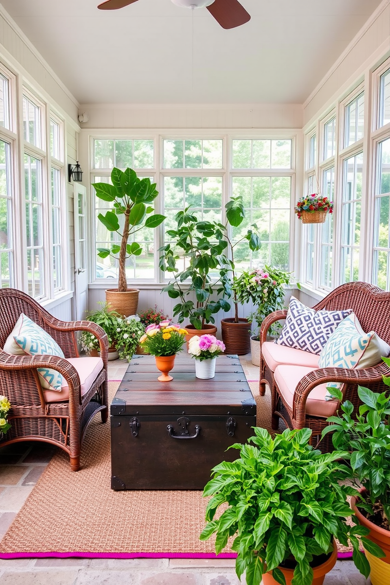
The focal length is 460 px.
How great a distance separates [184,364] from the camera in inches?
132

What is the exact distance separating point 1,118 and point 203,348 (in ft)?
7.95

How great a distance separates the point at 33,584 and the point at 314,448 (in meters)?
1.56

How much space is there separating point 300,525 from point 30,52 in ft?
14.2

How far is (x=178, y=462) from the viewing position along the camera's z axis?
256cm

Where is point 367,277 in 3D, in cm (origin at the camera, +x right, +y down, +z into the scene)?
(142, -13, 378)

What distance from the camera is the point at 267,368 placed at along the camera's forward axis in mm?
3781

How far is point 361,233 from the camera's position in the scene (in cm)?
384

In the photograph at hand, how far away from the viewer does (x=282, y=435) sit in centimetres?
173

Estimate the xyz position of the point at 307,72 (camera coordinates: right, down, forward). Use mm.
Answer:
(1183, -2310, 4797)

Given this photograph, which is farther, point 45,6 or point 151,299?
point 151,299

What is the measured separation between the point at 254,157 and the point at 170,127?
120cm

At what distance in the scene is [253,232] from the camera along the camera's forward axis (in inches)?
224

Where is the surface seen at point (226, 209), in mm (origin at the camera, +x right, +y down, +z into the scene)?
(401, -1050, 5793)

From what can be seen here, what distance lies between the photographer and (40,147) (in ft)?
14.9

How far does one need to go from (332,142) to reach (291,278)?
5.81 ft

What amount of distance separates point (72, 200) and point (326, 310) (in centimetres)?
345

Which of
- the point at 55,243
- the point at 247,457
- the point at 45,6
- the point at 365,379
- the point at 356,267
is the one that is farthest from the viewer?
the point at 55,243

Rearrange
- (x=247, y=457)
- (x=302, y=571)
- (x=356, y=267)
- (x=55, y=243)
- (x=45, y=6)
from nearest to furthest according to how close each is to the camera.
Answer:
(x=302, y=571), (x=247, y=457), (x=45, y=6), (x=356, y=267), (x=55, y=243)

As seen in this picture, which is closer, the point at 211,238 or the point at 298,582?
the point at 298,582

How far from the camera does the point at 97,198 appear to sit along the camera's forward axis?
244 inches

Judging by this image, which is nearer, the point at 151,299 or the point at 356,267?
the point at 356,267

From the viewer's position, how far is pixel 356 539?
149cm
